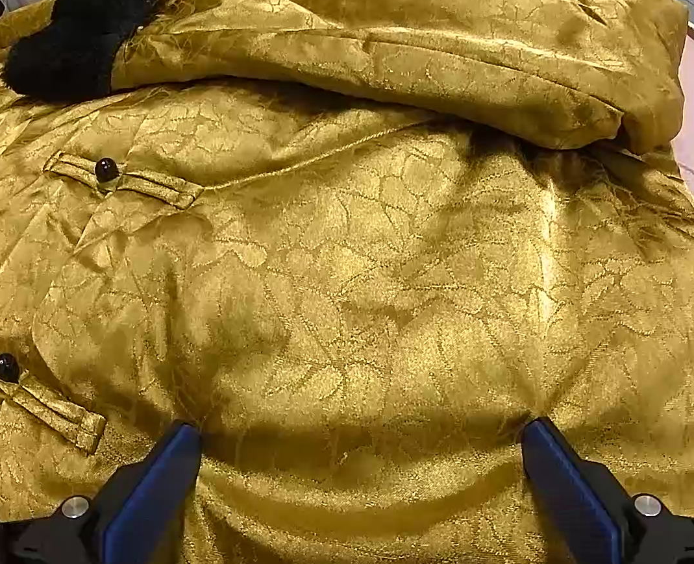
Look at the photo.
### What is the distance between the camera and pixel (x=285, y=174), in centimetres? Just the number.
12.8

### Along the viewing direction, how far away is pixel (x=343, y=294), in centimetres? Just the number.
10.5

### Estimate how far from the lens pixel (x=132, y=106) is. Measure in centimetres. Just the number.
14.6

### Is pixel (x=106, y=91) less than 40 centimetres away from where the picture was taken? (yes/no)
yes

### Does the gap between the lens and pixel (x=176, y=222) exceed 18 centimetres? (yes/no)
no

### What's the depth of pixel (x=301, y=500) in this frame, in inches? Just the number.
3.3

